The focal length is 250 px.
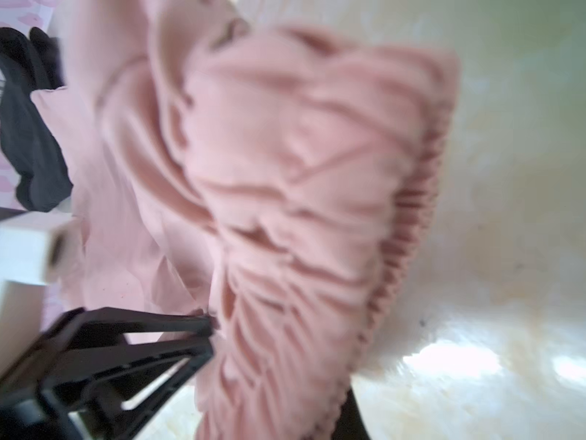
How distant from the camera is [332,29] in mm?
135

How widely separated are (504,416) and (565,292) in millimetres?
60

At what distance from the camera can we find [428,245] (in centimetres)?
11.6

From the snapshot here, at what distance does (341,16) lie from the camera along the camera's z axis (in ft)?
0.430

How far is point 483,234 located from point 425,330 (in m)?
0.053

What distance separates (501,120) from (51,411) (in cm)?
24.3

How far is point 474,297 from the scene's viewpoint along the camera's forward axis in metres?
0.106

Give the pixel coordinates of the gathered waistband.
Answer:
[342, 191]

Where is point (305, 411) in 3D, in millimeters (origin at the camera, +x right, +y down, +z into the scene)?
(4, 47, 64)

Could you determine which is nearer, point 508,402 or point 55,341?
point 508,402

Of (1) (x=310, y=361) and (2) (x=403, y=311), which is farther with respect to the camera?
(2) (x=403, y=311)

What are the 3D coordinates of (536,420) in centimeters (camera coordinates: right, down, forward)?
(10.4, 8.0, 9.7)

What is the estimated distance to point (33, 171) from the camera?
1.595ft

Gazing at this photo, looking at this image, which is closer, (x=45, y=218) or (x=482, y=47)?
(x=482, y=47)

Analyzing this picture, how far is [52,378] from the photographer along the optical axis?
0.135 m

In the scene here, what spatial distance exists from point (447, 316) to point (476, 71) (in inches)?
4.08

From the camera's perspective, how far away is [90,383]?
141 millimetres

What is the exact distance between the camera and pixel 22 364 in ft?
0.483
